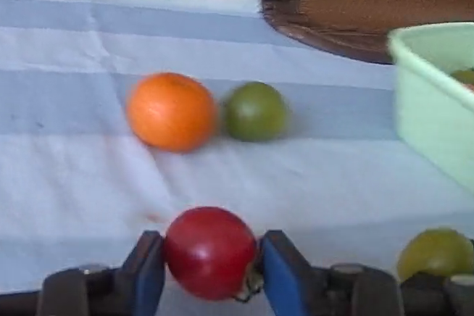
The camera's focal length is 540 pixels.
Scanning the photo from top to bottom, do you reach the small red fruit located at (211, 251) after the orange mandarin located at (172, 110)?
Yes.
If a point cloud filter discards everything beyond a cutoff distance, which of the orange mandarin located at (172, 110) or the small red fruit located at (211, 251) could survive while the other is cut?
The small red fruit.
